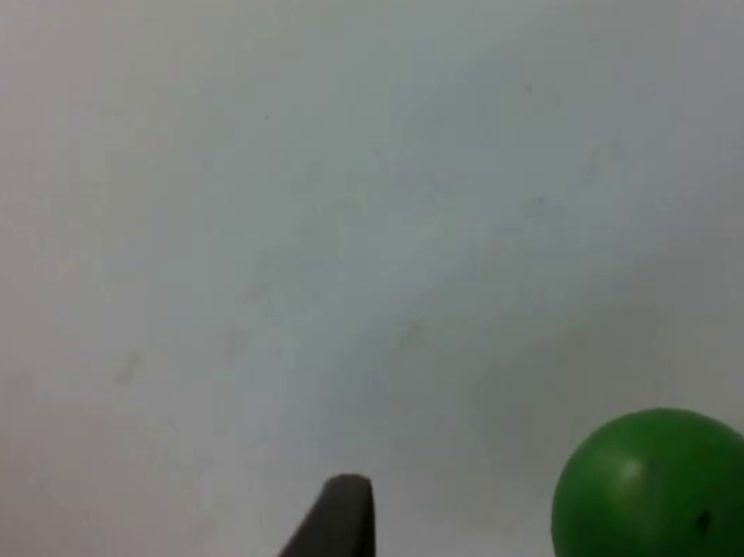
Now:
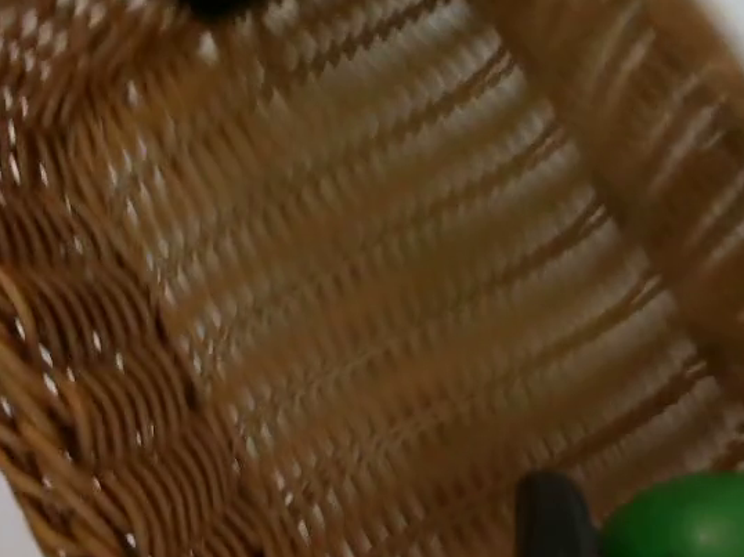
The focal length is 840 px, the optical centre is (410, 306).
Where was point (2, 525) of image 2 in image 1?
out of view
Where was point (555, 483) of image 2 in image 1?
on the gripper
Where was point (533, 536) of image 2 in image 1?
on the gripper
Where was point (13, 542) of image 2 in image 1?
out of view
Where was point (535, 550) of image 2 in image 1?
on the gripper
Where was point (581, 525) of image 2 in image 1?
on the gripper
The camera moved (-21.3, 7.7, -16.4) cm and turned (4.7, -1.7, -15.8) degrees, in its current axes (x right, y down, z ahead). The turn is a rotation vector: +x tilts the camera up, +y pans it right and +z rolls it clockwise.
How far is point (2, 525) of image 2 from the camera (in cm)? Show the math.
Same point in image 1: out of view, so can't triangulate
Estimated depth ≈ 30.3 cm
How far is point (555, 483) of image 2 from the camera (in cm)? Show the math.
Same point in image 1: it moves with the camera, so can't triangulate
Estimated depth ≈ 11.5 cm
